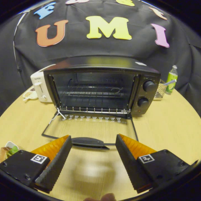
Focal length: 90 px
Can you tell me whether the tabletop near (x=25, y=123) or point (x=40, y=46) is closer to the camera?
the tabletop near (x=25, y=123)
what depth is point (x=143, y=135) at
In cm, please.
approx. 24.3 centimetres
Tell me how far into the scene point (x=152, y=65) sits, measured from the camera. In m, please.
approx. 0.623 metres
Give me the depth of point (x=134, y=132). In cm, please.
approx. 25.2 centimetres
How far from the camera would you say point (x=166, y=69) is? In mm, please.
approx. 630 millimetres
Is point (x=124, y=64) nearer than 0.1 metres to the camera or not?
no
